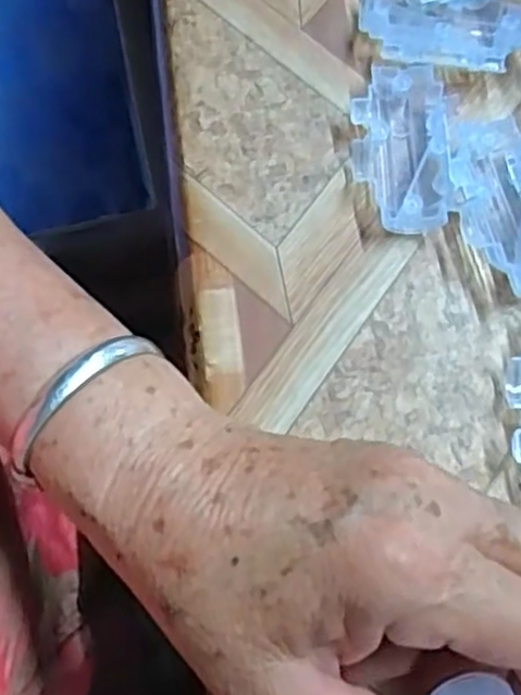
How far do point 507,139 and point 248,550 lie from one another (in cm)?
18.9

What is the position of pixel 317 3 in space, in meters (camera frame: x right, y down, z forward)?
(0.025, -0.151, 0.316)

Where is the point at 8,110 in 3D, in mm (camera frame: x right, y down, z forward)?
(-226, -213, 648)

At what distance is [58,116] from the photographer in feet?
2.189

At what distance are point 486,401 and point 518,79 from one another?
0.453 ft

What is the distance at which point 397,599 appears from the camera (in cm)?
19.8

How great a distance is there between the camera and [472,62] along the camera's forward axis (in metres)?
0.308

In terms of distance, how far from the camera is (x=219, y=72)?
30.6 cm

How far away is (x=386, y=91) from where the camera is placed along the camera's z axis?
305 mm

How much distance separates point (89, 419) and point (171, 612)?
5.7 centimetres

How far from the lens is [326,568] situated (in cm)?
20.3

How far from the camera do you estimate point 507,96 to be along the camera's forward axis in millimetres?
315

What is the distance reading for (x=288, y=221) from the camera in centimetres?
29.5

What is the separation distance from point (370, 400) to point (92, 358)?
4.00 inches

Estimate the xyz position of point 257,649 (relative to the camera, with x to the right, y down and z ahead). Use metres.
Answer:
(-0.001, 0.075, 0.210)

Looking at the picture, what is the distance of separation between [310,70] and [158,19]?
0.242 feet

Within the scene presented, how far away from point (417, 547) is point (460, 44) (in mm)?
209

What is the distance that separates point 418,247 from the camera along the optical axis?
0.297m
